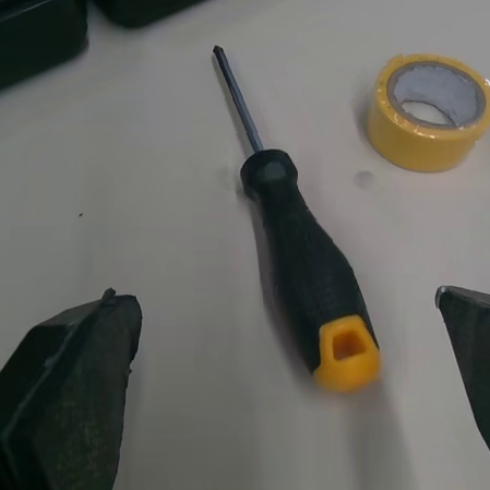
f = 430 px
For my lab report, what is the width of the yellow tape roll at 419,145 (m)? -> My estimate is 0.044 metres.
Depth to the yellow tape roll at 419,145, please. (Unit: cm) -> Around 16.0 centimetres.
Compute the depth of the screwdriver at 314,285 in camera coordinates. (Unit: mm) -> Somewhere near 122 millimetres.
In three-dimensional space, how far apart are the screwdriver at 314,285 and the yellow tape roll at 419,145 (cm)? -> Estimated: 7.7 centimetres.
